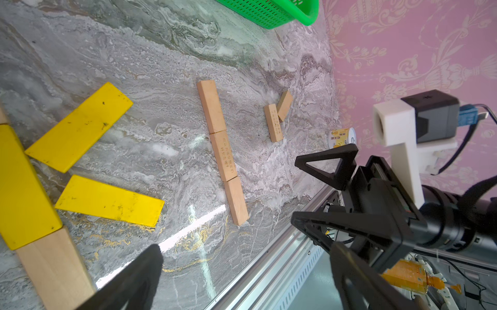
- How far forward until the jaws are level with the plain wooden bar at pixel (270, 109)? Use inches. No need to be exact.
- Along where the gripper points, the separation between its tips and the plain wooden bar at pixel (270, 109) is 12 in.
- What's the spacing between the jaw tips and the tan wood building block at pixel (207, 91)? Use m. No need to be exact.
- The tan wood building block at pixel (207, 91) lies roughly 0.23 m from the fingertips.
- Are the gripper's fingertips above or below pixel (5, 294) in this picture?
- The gripper's fingertips appear above pixel (5, 294) in the picture.
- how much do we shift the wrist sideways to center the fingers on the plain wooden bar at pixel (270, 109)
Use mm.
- In the left-right direction, the plain wooden bar at pixel (270, 109) is displaced from the claw by 49 mm right.
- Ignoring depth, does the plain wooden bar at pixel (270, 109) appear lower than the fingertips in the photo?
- No.
